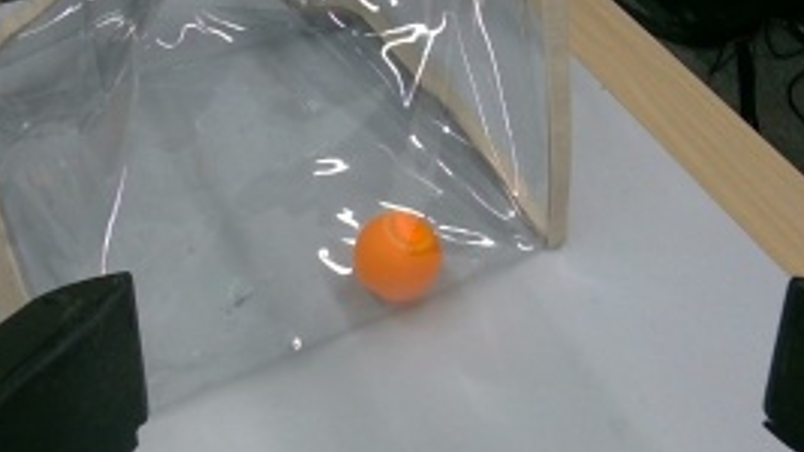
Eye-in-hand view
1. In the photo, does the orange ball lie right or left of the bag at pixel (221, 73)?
right
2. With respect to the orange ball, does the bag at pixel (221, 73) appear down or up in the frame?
up
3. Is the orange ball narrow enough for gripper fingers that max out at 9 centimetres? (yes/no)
Yes
